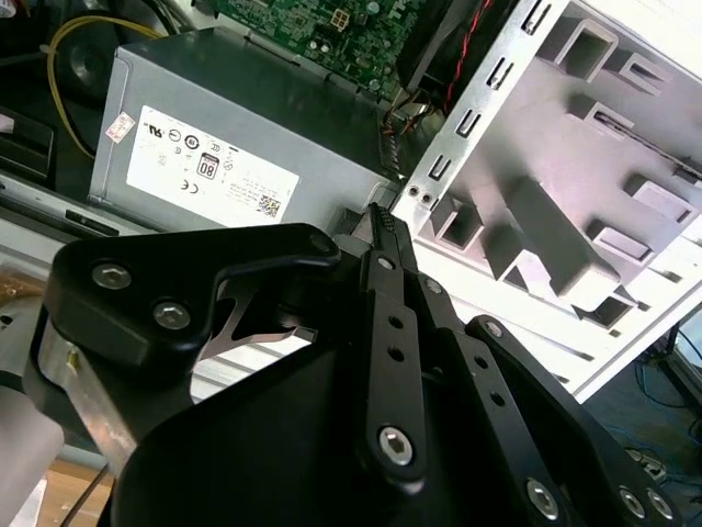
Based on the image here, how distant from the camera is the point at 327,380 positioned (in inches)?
3.25

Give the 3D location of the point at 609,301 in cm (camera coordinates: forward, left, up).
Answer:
(40.4, -24.3, -3.9)

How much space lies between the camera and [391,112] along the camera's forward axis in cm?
28.2

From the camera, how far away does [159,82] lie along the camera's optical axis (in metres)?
0.190

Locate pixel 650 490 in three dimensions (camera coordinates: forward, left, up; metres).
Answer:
(0.083, -0.058, -0.044)

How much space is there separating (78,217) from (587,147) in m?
0.360

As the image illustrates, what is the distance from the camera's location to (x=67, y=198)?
0.705ft

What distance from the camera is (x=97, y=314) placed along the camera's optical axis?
2.77 inches

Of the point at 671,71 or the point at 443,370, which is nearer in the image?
the point at 443,370

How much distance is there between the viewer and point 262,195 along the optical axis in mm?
216

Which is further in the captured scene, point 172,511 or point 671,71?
point 671,71

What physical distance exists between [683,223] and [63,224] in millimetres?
457

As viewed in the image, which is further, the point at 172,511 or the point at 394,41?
the point at 394,41

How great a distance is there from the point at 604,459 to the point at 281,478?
6.5cm

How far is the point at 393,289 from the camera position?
4.48 inches

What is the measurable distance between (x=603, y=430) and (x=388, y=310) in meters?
0.054

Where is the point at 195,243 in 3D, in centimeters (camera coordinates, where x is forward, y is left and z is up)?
(9.5, 3.4, 0.4)

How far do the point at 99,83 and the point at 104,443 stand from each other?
0.348 m

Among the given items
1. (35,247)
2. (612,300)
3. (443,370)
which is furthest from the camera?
(612,300)

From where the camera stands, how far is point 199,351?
76 mm

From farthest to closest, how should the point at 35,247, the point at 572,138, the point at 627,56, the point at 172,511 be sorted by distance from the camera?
the point at 572,138
the point at 627,56
the point at 35,247
the point at 172,511

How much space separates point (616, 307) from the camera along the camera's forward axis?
0.394 m

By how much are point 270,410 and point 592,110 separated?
332 mm
